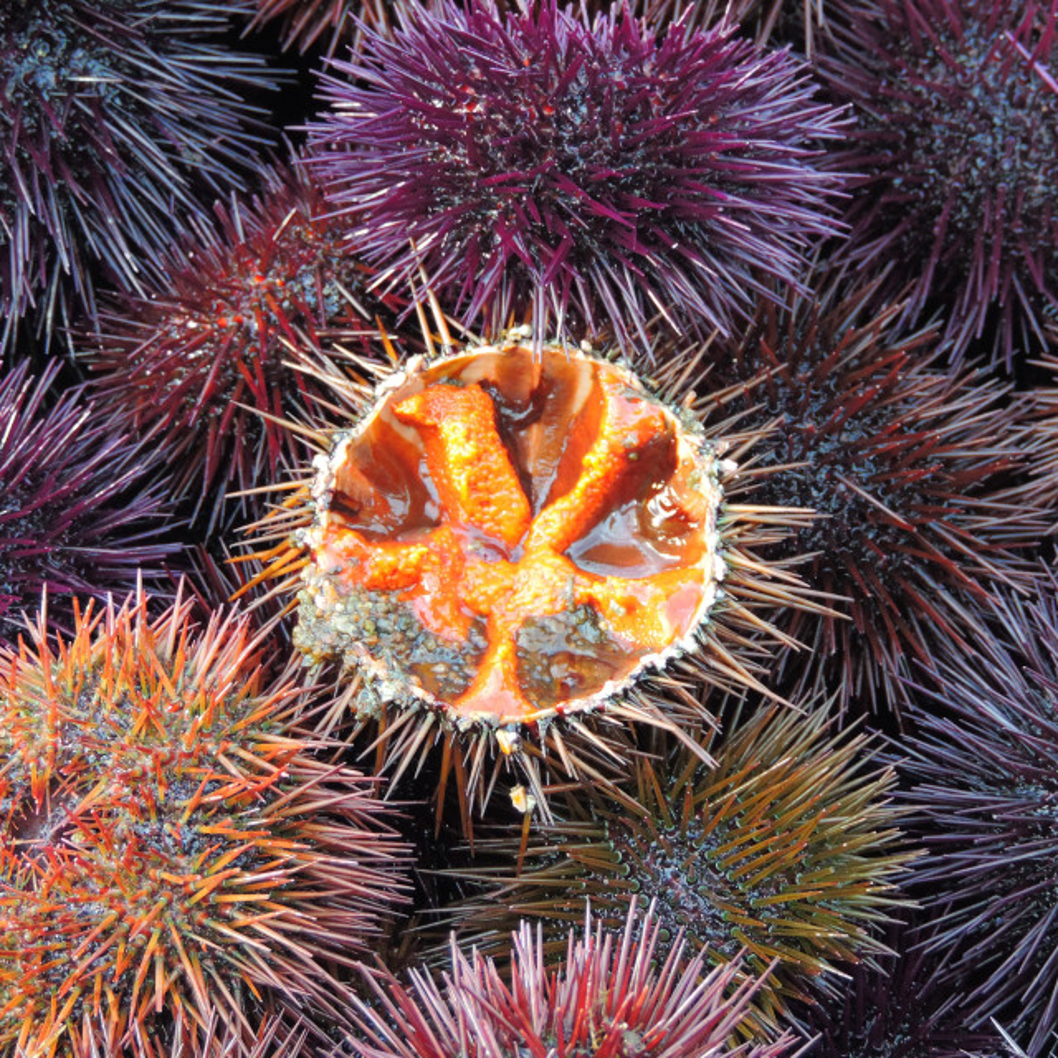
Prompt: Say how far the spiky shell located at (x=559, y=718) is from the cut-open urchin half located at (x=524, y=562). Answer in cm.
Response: 3.1 cm

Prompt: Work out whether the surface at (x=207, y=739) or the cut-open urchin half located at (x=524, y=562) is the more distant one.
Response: the cut-open urchin half located at (x=524, y=562)

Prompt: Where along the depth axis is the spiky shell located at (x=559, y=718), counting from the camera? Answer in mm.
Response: 190 mm

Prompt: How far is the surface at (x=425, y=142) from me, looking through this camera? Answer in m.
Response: 0.195 m

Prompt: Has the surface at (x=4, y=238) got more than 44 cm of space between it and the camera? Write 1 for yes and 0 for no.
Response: 0

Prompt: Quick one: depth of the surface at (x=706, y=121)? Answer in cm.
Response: 19.4 cm

